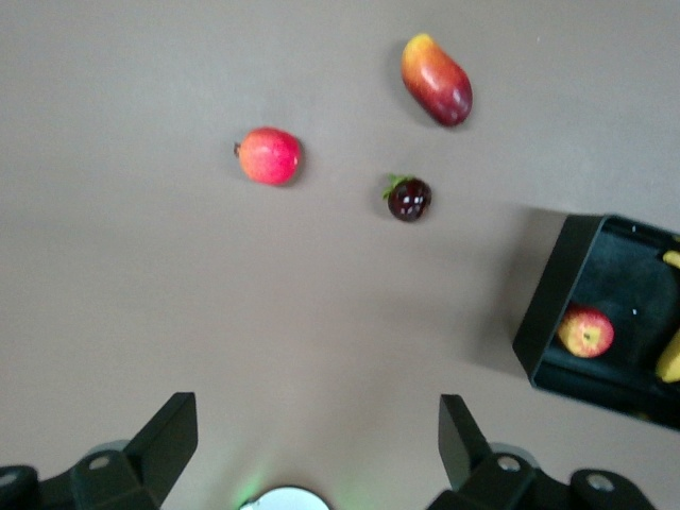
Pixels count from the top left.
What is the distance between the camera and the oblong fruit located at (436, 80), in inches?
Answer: Around 19.9 in.
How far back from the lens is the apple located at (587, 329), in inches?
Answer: The depth is 21.9 in.
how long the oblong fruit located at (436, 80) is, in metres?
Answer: I make the oblong fruit located at (436, 80) about 0.115 m.
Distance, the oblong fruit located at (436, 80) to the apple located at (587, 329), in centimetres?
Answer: About 38.7 cm, straight-line.
